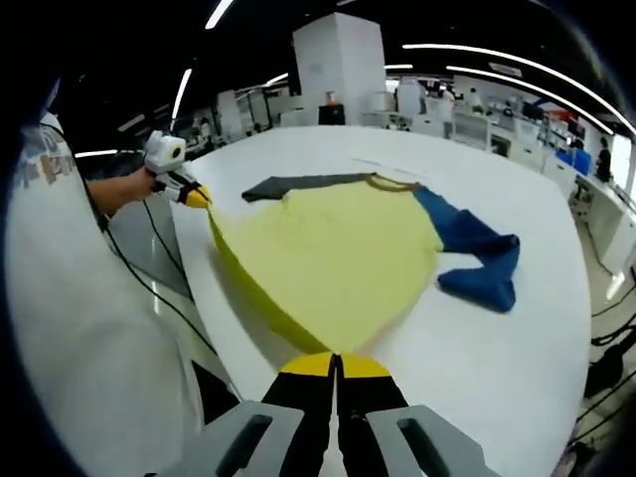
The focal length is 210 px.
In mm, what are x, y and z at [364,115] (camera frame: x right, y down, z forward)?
(540, -2037, 2618)

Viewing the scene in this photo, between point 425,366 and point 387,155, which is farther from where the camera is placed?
point 387,155

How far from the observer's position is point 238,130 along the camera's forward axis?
4.41 meters

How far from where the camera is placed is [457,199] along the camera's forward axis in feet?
1.20

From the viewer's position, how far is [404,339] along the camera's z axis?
19.6cm

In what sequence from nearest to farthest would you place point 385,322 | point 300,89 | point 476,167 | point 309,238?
point 385,322
point 309,238
point 476,167
point 300,89

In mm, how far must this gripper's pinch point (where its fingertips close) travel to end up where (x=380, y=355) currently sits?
88

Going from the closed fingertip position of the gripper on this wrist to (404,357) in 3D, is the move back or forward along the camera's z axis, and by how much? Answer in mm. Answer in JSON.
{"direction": "forward", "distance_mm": 55}

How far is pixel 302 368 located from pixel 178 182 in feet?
1.30

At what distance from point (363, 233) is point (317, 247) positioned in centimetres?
7.4

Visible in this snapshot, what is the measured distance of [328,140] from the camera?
0.86 metres

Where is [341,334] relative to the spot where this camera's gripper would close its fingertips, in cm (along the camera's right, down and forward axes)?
(0.3, 2.8, 7.7)

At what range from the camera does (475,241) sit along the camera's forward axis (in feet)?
0.85

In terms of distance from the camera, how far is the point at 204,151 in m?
4.21

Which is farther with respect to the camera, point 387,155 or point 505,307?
point 387,155

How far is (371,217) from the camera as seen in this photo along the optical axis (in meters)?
0.35

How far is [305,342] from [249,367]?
0.07 metres

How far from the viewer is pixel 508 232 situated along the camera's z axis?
10.84 inches

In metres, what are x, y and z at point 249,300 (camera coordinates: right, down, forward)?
(-0.105, 0.064, 0.266)

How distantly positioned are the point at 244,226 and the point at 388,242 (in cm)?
27.0

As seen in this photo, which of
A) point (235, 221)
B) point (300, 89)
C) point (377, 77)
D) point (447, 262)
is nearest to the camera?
point (447, 262)

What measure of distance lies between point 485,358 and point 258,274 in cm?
30.3

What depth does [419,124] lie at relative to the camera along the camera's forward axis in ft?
6.24

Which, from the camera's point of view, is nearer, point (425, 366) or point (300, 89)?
point (425, 366)

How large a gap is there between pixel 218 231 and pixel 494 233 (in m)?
0.44

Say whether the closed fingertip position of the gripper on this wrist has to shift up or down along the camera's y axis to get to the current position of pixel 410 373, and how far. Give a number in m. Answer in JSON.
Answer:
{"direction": "down", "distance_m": 0.060}

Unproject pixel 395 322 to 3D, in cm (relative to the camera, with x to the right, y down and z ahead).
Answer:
(7.2, 7.5, 21.1)
